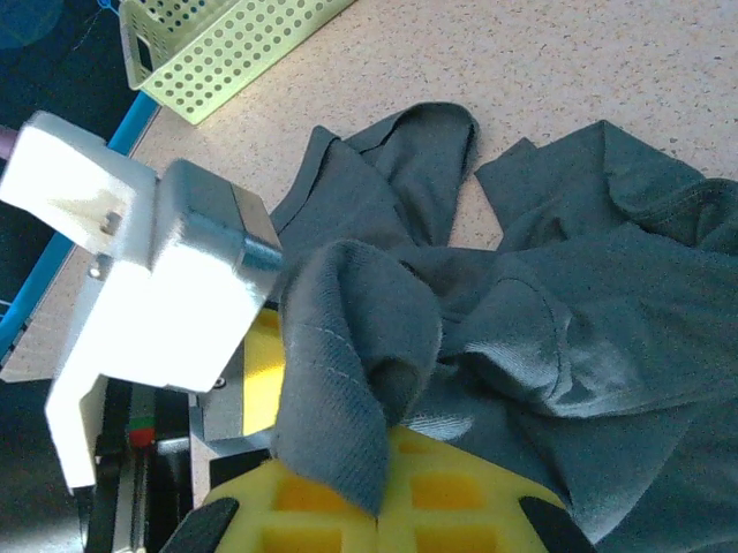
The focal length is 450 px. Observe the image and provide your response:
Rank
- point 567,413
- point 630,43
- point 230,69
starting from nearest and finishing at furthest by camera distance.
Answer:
point 567,413 → point 630,43 → point 230,69

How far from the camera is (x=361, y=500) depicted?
62mm

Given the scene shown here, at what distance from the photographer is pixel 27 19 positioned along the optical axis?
55.5 centimetres

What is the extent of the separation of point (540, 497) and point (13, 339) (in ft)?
2.458

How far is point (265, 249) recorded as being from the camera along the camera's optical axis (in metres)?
0.098

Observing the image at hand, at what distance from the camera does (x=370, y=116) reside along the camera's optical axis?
43.5cm

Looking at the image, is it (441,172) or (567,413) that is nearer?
(567,413)

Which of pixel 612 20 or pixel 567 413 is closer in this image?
pixel 567 413

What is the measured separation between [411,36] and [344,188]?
0.184 m

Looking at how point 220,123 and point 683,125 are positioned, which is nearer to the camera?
point 683,125

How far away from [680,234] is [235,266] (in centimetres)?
25.5

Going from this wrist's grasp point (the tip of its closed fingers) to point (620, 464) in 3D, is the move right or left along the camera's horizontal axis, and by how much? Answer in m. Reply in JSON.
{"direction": "right", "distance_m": 0.119}

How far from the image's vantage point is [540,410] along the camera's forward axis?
0.721 feet

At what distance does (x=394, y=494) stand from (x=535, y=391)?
0.168 meters

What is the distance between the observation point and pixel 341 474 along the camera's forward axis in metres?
0.065

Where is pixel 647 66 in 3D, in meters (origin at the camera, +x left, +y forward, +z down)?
(-0.204, 0.330, -0.159)

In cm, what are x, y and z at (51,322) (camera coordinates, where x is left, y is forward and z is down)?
(39.2, 54.9, 5.0)

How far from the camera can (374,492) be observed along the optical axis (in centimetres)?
6.3

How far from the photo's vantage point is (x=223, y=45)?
19.13 inches

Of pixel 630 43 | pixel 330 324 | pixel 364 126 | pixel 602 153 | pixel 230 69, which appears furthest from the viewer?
pixel 230 69

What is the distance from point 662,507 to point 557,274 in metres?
0.127

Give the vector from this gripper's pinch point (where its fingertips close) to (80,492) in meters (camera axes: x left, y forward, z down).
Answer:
(0.078, 0.024, 0.021)

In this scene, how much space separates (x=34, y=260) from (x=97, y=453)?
2.177 feet

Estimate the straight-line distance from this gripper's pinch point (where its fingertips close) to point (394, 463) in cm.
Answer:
2.1

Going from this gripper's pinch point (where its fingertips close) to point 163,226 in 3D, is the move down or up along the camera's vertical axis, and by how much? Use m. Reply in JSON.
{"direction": "up", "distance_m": 0.046}

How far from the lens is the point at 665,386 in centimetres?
21.9

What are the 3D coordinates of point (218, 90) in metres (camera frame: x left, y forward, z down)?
(0.179, 0.529, -0.225)
